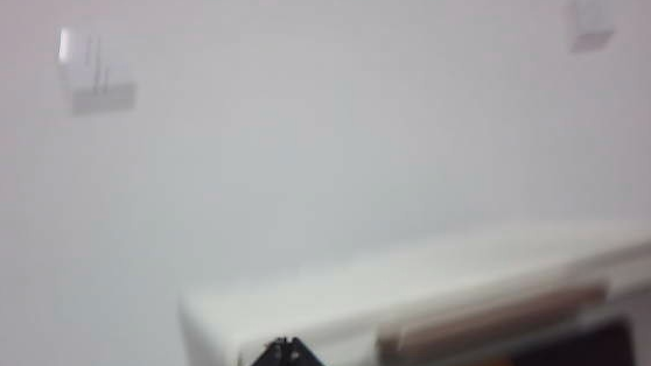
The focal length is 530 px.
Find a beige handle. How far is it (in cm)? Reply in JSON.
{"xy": [543, 309], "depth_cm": 28.4}
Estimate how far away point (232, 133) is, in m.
0.702
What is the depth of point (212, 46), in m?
0.683
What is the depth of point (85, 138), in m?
0.655
